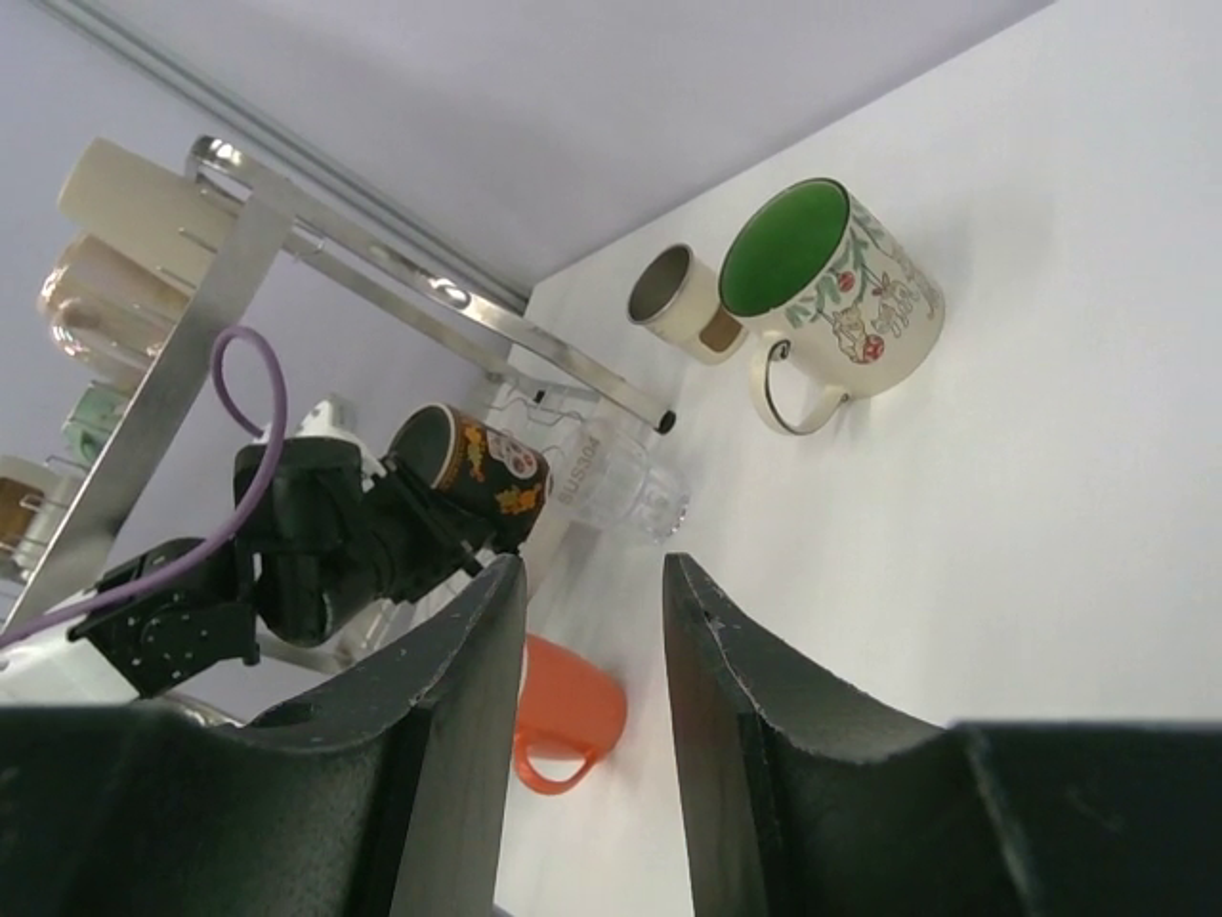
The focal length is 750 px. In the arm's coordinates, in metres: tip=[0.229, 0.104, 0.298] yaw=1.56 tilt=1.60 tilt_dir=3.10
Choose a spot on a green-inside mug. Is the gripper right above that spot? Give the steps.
Green-inside mug: pixel (833, 300)
Going straight down, the gripper lands at: (1129, 844)
Error right in the picture: about -0.007 m
Error up in the picture: about 0.278 m
Picture right, in the arm's axes = (cos(yaw), sin(yaw)) = (cos(1.56), sin(1.56)) = (0.011, 1.000)
Picture up, in the arm's axes = (-sin(yaw), cos(yaw)) = (-1.000, 0.011)
Move = error right * picture right + error up * picture up = -0.007 * (0.011, 1.000) + 0.278 * (-1.000, 0.011) = (-0.278, -0.004) m
Target = tip + move = (0.229, 0.104) + (-0.278, -0.004) = (-0.049, 0.100) m
Length of the move = sqrt((-0.278)^2 + (-0.004)^2) = 0.278 m
Lined up (within 0.02 m)? 0.278 >= 0.02, so no
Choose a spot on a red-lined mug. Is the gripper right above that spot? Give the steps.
Red-lined mug: pixel (569, 705)
Going straight down, the gripper lands at: (1129, 844)
Error right in the picture: about -0.281 m
Error up in the picture: about 0.134 m
Picture right, in the arm's axes = (cos(yaw), sin(yaw)) = (cos(1.56), sin(1.56)) = (0.011, 1.000)
Picture up, in the arm's axes = (-sin(yaw), cos(yaw)) = (-1.000, 0.011)
Move = error right * picture right + error up * picture up = -0.281 * (0.011, 1.000) + 0.134 * (-1.000, 0.011) = (-0.137, -0.280) m
Target = tip + move = (0.229, 0.104) + (-0.137, -0.280) = (0.092, -0.176) m
Length of the move = sqrt((-0.137)^2 + (-0.280)^2) = 0.312 m
Lined up (within 0.02 m)? 0.312 >= 0.02, so no
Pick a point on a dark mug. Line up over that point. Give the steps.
Dark mug: pixel (472, 463)
Going straight down, the gripper lands at: (1129, 844)
Error right in the picture: about -0.275 m
Error up in the picture: about 0.286 m
Picture right, in the arm's axes = (cos(yaw), sin(yaw)) = (cos(1.56), sin(1.56)) = (0.011, 1.000)
Picture up, in the arm's axes = (-sin(yaw), cos(yaw)) = (-1.000, 0.011)
Move = error right * picture right + error up * picture up = -0.275 * (0.011, 1.000) + 0.286 * (-1.000, 0.011) = (-0.289, -0.272) m
Target = tip + move = (0.229, 0.104) + (-0.289, -0.272) = (-0.060, -0.168) m
Length of the move = sqrt((-0.289)^2 + (-0.272)^2) = 0.397 m
Lined up before the move (within 0.02 m)? 0.397 >= 0.02, so no
